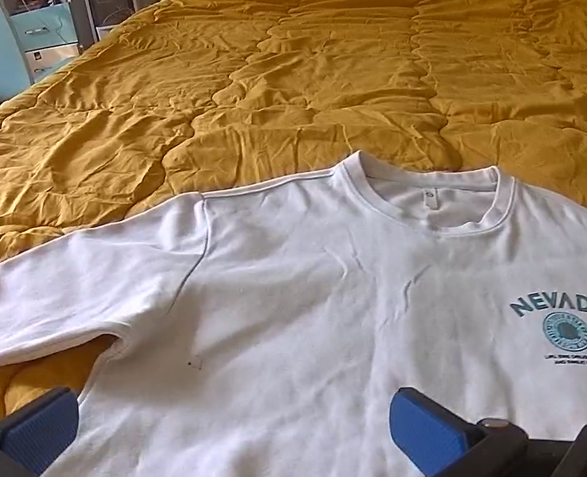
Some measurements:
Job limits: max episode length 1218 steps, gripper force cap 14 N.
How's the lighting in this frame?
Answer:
Soft and fairly even
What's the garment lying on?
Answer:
A quilted bedcover
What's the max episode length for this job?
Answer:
1218 steps
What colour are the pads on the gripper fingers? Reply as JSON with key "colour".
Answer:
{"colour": "blue"}
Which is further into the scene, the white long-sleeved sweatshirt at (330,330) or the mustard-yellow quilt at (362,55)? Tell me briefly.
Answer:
I'd go with the mustard-yellow quilt.
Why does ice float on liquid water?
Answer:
Ice is less dense than liquid water because its molecules form a more open structure when they freeze.
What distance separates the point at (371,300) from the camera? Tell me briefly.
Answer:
38.5 centimeters, roughly.
